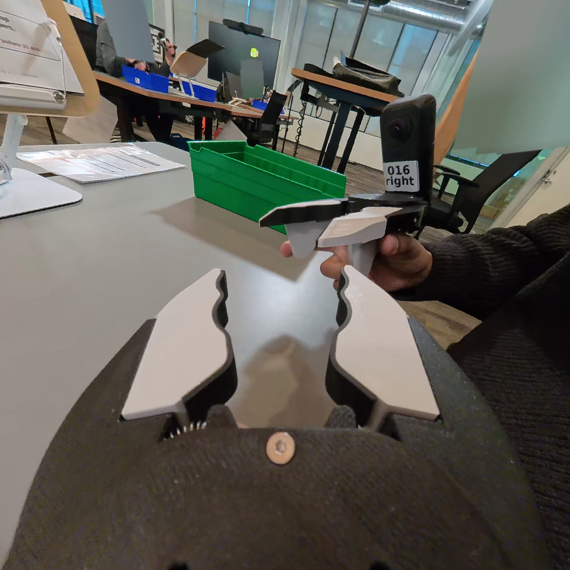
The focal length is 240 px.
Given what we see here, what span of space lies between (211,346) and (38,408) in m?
0.181

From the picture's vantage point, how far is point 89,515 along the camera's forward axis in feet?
0.136

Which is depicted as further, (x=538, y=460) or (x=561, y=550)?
(x=538, y=460)

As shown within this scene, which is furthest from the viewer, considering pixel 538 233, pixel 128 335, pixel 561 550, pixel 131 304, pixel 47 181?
pixel 47 181

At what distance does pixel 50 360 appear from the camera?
190mm

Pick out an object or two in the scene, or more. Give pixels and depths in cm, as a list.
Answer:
- smooth grey table (92, 247): 30.9 cm
- ribbed green plastic bin (265, 182): 42.4 cm

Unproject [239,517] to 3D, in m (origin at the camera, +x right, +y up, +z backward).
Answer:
(-0.008, -0.040, -0.041)

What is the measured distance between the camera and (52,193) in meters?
0.380

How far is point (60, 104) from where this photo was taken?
0.303 metres

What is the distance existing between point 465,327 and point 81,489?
2068 millimetres

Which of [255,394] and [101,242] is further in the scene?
[101,242]

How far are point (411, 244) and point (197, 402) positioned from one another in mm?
243

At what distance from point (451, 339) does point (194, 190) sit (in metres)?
1.677

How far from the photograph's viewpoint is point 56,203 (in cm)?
36.2

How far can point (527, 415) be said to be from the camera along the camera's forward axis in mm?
180

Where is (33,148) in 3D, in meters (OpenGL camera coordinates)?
(-0.540, 0.294, -0.515)

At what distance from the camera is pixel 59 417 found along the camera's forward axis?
16.3 centimetres

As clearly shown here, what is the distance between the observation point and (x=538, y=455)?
161 mm
